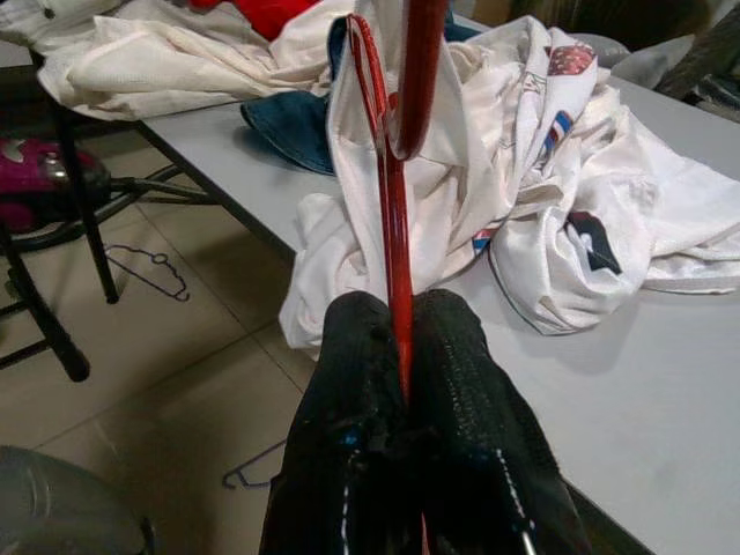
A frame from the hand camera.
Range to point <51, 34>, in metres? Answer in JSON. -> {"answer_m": 0.496}
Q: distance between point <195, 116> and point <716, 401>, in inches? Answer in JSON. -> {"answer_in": 18.1}
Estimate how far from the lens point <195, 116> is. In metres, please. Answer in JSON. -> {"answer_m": 0.441}
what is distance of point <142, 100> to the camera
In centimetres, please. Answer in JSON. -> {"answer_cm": 43.0}
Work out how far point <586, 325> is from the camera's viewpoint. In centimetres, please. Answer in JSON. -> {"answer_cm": 28.0}
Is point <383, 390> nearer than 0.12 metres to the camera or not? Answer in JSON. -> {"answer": true}
